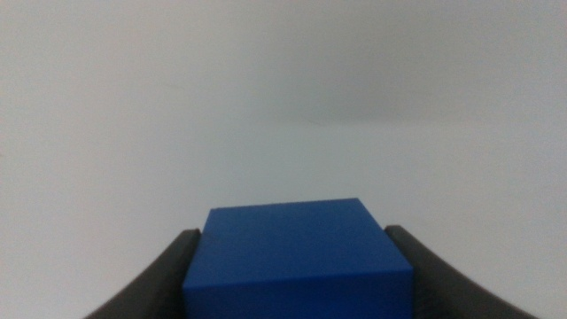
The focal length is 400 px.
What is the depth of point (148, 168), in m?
0.223
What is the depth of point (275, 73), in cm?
21.7
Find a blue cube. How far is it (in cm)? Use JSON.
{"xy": [296, 260], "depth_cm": 10.4}
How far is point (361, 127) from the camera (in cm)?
22.4
